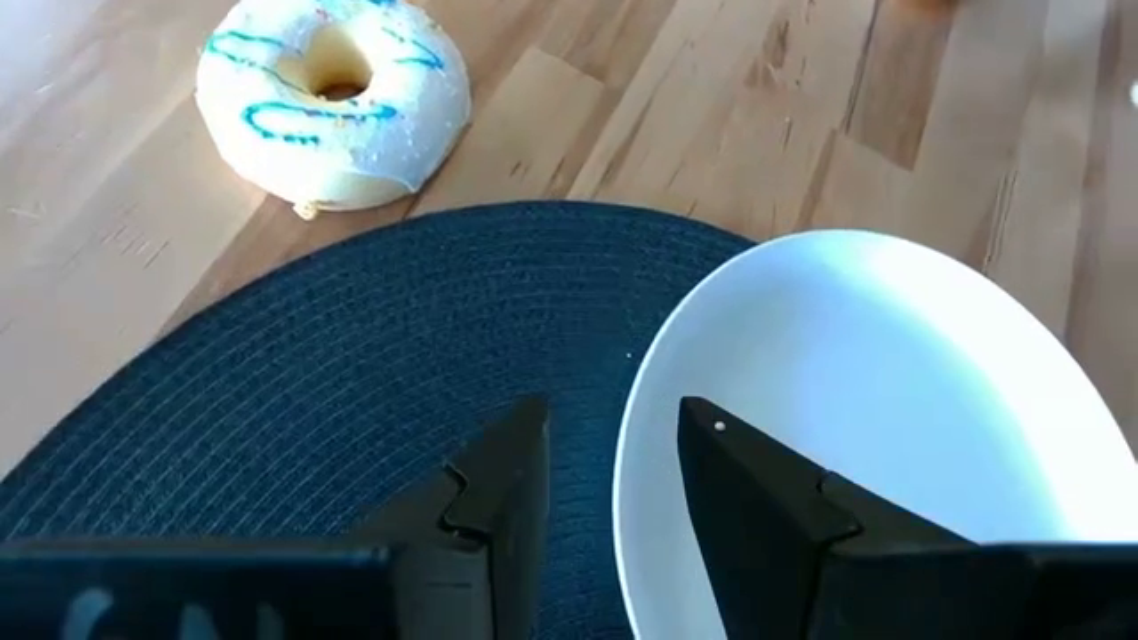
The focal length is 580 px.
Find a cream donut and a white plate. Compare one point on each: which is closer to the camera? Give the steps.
Cream donut: at (333, 82), depth ≈ 19.5 cm
White plate: at (850, 340), depth ≈ 22.4 cm
Depths: 19.5 < 22.4
Closer to the camera: cream donut
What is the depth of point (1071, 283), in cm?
26.8
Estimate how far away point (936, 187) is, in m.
0.268
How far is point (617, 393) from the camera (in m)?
0.199
